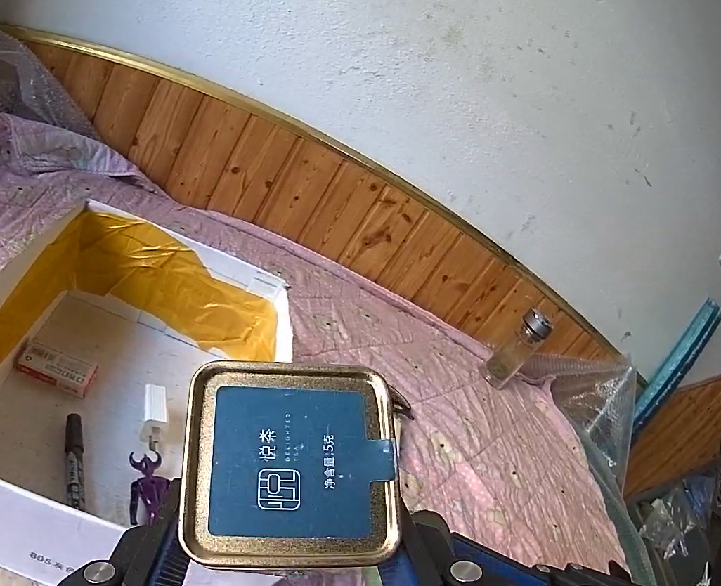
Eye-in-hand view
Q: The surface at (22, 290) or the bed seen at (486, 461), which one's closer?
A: the surface at (22, 290)
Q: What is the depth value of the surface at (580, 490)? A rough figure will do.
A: 77 cm
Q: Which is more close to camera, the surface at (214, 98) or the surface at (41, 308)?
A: the surface at (41, 308)
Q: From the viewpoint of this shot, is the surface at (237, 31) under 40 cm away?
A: no
